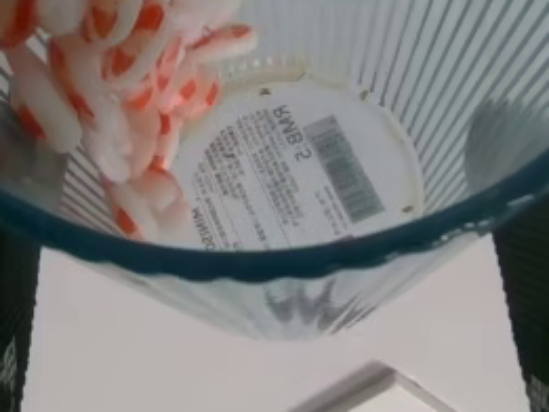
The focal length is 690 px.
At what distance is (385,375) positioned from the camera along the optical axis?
0.37m

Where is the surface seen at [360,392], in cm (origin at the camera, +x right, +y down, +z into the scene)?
(4.5, 9.9, 38.0)

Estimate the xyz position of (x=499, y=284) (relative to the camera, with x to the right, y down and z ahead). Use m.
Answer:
(0.102, 0.035, 0.327)

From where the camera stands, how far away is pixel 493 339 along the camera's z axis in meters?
0.34

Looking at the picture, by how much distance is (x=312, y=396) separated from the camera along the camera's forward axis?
38.9 centimetres

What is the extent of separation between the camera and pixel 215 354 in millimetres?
378

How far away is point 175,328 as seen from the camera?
370 millimetres

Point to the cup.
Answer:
[276,22]

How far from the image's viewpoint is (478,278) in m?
0.33

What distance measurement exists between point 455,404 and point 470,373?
0.080 ft

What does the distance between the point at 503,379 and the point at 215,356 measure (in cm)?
14.7

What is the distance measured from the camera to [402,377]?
368 mm

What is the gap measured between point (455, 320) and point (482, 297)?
19 mm

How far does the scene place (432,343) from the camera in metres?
0.35

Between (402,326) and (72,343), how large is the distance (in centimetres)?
18.1
